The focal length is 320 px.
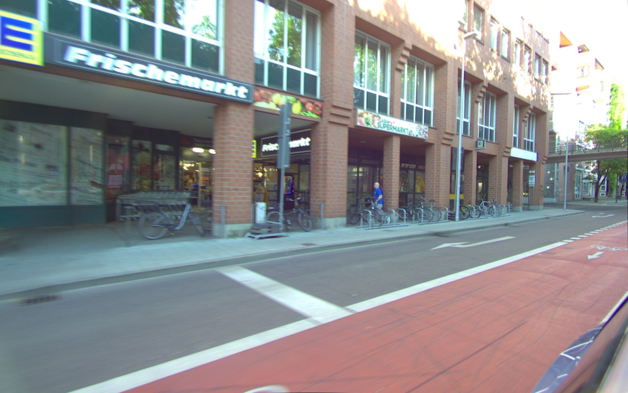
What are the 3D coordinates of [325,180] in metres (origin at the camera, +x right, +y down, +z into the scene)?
(0.56, -0.40, 11.32)

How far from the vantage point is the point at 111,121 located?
11.6m

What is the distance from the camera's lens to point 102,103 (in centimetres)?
938

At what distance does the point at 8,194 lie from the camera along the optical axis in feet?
30.5

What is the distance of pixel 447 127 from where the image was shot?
51.6 feet

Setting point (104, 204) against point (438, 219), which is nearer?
point (104, 204)

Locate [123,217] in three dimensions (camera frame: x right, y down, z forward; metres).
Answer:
(-6.83, 0.88, 11.88)

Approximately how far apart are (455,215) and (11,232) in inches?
659

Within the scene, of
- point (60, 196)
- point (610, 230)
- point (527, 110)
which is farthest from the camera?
point (527, 110)

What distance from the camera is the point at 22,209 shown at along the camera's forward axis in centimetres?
945

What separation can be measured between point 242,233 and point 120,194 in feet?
18.7

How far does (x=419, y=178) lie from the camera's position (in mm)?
22129

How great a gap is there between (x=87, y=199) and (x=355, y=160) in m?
12.5

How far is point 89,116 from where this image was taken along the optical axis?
10.4 m

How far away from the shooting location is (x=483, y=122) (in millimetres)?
21936

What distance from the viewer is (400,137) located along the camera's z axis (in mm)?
14310

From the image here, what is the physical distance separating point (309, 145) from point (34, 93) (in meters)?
8.01

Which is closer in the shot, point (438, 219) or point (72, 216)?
point (72, 216)

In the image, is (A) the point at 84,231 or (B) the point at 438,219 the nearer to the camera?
(A) the point at 84,231

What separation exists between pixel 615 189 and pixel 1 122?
74.6 meters

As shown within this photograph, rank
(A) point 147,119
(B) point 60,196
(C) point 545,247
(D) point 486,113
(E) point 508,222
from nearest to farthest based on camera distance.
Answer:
(C) point 545,247, (B) point 60,196, (A) point 147,119, (E) point 508,222, (D) point 486,113

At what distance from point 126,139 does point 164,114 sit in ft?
7.83

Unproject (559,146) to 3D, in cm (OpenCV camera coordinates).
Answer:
(3200, -572, 4163)
